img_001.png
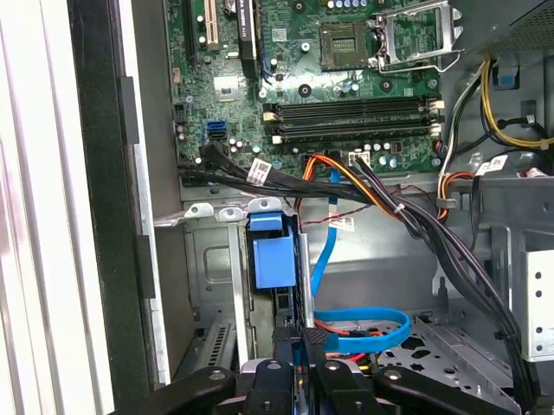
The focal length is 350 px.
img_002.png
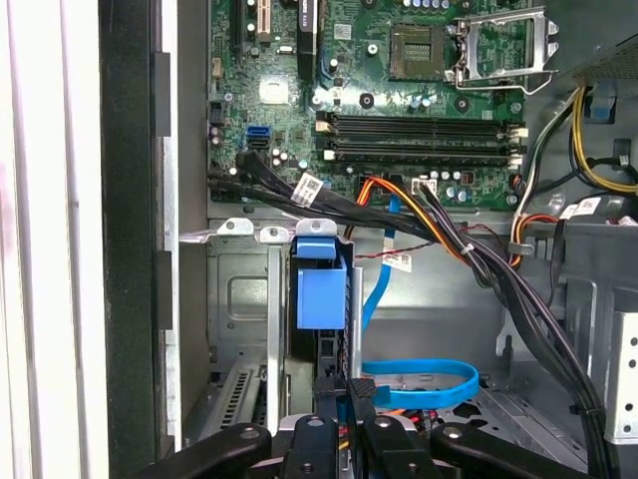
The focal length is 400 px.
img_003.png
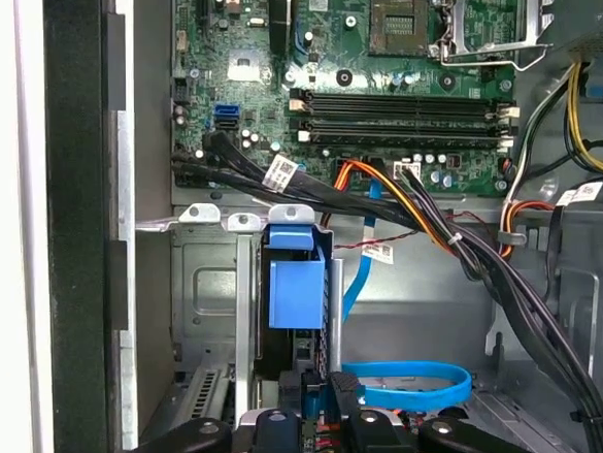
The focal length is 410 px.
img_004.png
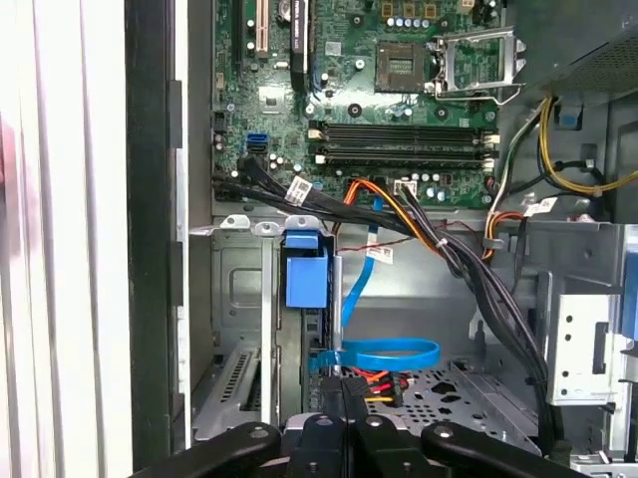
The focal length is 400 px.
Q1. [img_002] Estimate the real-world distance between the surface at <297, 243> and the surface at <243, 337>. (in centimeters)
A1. Approximately 18.6 centimeters.

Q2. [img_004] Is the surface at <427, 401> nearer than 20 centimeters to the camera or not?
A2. No.

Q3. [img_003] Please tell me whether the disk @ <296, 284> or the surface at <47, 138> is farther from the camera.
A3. Farther: the disk @ <296, 284>

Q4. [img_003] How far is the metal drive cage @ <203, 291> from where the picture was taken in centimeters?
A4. The metal drive cage @ <203, 291> sits about 30.9 centimeters away.

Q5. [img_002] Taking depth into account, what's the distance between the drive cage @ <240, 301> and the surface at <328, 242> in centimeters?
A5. Looks like 17.8 centimeters.

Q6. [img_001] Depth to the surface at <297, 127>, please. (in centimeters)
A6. Approximately 30.9 centimeters.

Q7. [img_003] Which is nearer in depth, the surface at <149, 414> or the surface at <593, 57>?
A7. The surface at <149, 414> is closer.

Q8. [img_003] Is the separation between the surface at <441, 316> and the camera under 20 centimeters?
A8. No.

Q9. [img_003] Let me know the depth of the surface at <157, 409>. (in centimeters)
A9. It's roughly 24.4 centimeters from the lens.

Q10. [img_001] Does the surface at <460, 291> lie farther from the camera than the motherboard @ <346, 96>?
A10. No.

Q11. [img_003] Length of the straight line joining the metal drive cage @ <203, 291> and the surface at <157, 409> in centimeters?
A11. Close to 9.1 centimeters.

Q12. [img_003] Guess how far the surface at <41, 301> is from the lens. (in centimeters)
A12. Estimated at 30.4 centimeters.

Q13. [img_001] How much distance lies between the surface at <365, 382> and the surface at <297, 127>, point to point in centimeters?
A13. Around 23.9 centimeters, point to point.

